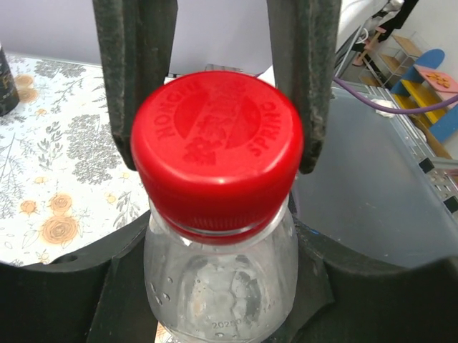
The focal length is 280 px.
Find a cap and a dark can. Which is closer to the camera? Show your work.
Cap: at (217, 141), depth: about 5.2 cm
Dark can: at (13, 98), depth: about 45.6 cm
Comparison: 5.2 < 45.6
Closer: cap
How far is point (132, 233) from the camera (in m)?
0.10
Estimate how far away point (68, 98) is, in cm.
51.4
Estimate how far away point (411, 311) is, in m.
0.04
